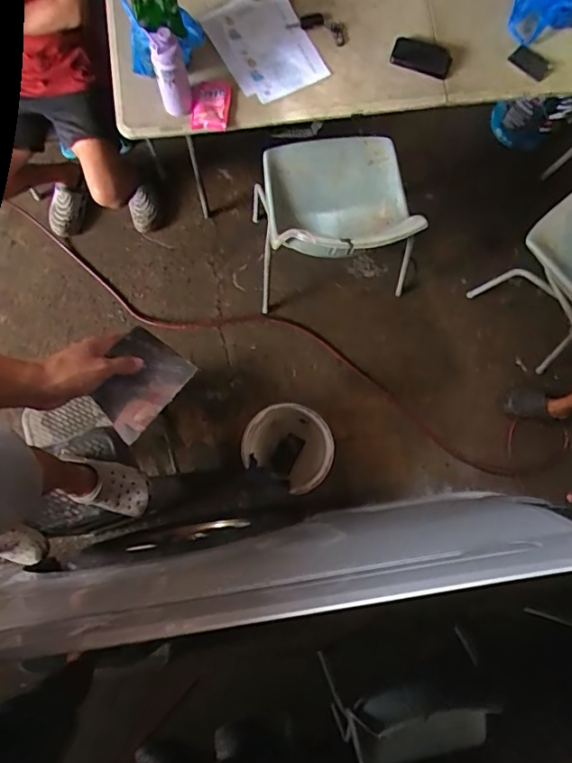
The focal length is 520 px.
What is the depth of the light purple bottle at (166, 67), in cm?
129.9
